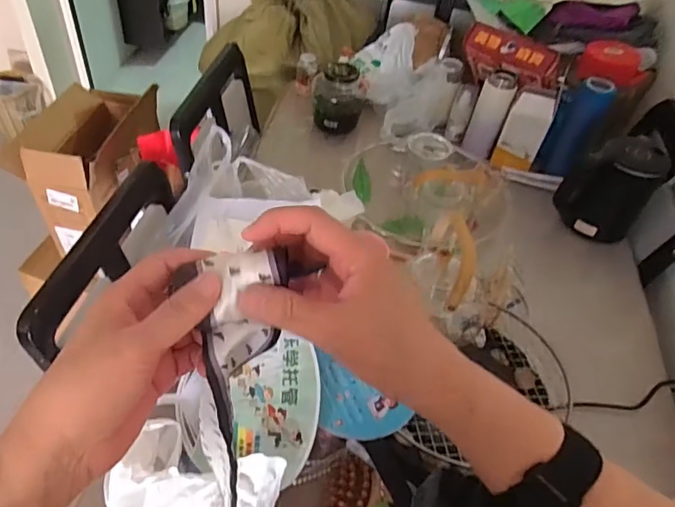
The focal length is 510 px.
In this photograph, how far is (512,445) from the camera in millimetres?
282

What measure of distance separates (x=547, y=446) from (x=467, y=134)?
104.8cm

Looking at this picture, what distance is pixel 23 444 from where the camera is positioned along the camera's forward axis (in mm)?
219

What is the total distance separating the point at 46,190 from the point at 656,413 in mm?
1253

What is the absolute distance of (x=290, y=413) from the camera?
2.076 ft

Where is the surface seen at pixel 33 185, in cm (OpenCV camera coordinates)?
(-71.6, -16.0, 113.7)

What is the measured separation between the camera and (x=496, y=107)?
1.157 metres

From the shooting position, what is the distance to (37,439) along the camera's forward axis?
220mm

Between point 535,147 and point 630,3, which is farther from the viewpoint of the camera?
point 630,3

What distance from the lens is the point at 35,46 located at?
2234 mm

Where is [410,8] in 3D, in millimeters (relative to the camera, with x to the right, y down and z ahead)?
(227, -781, 1684)

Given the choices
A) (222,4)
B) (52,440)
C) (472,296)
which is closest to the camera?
(52,440)

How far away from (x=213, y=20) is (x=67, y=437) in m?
2.101

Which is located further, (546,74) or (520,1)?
(520,1)

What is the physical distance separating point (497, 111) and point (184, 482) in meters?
0.968

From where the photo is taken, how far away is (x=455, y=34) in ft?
5.047

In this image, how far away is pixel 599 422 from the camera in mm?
792

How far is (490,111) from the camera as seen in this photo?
116.9cm

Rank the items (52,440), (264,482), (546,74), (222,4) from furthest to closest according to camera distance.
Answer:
(222,4), (546,74), (264,482), (52,440)

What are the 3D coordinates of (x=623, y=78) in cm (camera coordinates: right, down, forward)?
(59.3, -36.7, 115.4)

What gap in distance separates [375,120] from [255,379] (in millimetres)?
802

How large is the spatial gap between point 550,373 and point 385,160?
0.593 metres

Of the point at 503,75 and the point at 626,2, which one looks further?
the point at 626,2
